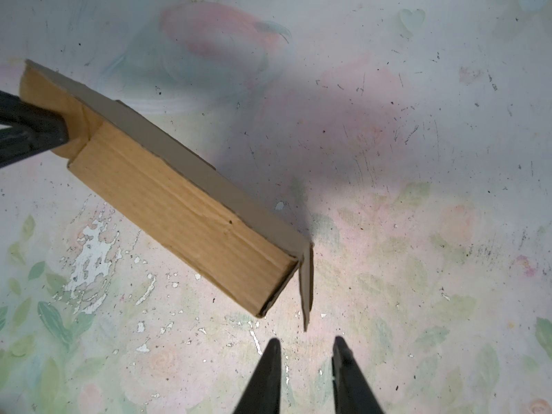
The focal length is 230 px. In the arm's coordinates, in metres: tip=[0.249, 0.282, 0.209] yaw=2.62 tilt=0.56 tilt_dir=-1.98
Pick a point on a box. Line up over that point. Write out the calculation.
Box: pixel (181, 204)
Where the gripper would land: (312, 275)
Gap right in the image: about -0.072 m
Gap up in the image: about 0.060 m
Image right, in the arm's axes = (cos(yaw), sin(yaw)) = (cos(2.62), sin(2.62)) = (-0.867, 0.498)
Image up, in the arm's axes = (-sin(yaw), cos(yaw)) = (-0.498, -0.867)
Move = gap right * image right + gap up * image up = -0.072 * (-0.867, 0.498) + 0.060 * (-0.498, -0.867) = (0.033, -0.088) m
New position = tip + move = (0.249, 0.282) + (0.033, -0.088) = (0.282, 0.194) m
Distance to move = sqrt(0.033^2 + (-0.088)^2) = 0.094 m
Lined up before moving (within 0.02 m)? 0.094 >= 0.02, so no
